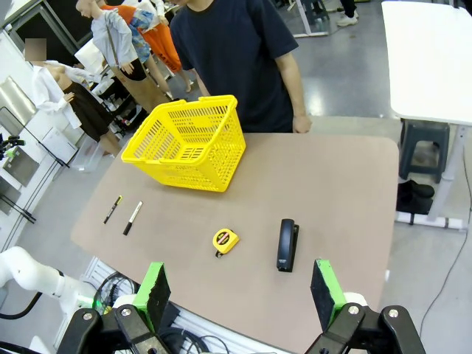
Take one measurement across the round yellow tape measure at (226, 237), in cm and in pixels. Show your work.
Real size ≈ 5.9 cm
Opposite edges: (216, 248), (232, 232)
Size in pixels = √((232 - 216)² + (248 - 232)²) = 23 px
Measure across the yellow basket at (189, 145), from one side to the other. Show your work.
Real size ≈ 27.7 cm
Opposite edges: (179, 186), (189, 102)
Size in pixels = √((189 - 179)² + (186 - 102)²) = 85 px
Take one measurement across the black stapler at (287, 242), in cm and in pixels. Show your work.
Real size ≈ 11.6 cm
Opposite edges: (283, 270), (291, 219)
Size in pixels = √((291 - 283)² + (270 - 219)²) = 52 px
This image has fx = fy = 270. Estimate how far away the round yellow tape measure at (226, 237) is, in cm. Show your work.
Depth = focal length × real size / size in pixels = 270 × 5.9 / 23 = 69.3 cm
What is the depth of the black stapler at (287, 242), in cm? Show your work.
Depth = focal length × real size / size in pixels = 270 × 11.6 / 52 = 60.2 cm
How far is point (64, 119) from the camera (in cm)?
348.8
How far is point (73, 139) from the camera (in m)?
3.69
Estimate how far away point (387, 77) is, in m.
2.09
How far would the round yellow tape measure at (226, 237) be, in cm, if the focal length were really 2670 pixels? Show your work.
Depth = focal length × real size / size in pixels = 2670 × 5.9 / 23 = 684.9 cm
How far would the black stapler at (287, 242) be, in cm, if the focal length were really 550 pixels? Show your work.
Depth = focal length × real size / size in pixels = 550 × 11.6 / 52 = 122.7 cm
